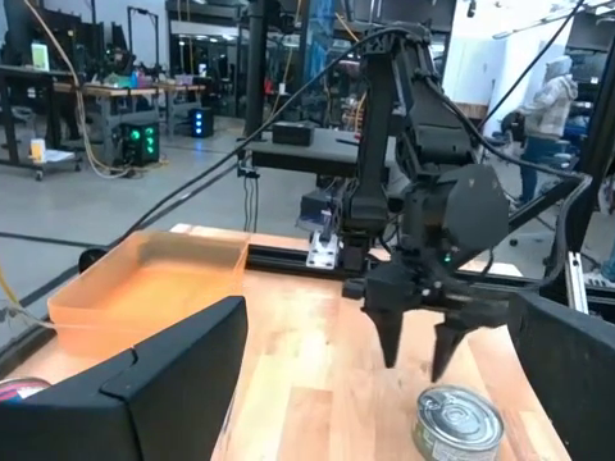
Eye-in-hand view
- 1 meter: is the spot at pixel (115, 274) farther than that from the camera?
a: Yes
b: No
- b
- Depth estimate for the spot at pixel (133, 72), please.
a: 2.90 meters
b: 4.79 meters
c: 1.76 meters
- b
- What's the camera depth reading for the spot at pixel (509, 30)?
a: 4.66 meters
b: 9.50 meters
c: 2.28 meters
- a
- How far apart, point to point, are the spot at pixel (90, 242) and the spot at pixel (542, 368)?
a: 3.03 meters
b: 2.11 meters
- a
